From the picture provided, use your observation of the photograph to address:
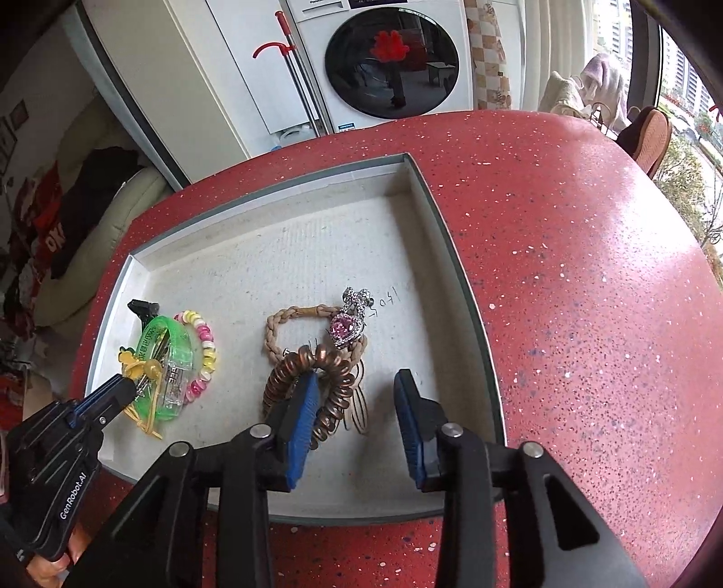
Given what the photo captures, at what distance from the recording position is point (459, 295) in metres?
0.120

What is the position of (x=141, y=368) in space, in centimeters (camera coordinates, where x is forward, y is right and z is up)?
(14.3, -14.2, -4.0)

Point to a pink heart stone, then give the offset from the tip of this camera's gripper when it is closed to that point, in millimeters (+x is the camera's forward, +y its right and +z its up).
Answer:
(345, 327), offset (11, -5, 27)

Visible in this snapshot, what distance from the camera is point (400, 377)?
11.1cm

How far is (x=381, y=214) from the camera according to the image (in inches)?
7.66

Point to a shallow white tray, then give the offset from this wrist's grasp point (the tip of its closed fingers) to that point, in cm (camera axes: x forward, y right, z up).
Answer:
(280, 253), offset (7.1, -5.6, 7.8)

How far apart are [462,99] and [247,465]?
1.272m

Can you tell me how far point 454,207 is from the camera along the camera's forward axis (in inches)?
7.39

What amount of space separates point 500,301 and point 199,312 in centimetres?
21.1

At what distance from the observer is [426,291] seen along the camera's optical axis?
155mm

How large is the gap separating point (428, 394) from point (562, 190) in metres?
0.209

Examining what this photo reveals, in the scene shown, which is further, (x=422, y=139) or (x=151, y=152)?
(x=151, y=152)

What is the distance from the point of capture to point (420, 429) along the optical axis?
7.8cm

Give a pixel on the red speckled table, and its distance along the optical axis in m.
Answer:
(564, 271), 0.142 m

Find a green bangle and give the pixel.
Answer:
[165,337]

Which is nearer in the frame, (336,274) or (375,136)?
(336,274)

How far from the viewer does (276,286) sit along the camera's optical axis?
7.28 inches

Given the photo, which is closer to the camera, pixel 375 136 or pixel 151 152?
pixel 375 136

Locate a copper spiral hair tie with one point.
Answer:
[334,362]

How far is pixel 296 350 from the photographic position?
0.156 m

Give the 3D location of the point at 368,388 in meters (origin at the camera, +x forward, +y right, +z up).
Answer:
(0.136, 0.007, -0.040)

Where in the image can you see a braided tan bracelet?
[280, 326]

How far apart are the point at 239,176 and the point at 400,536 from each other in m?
0.379
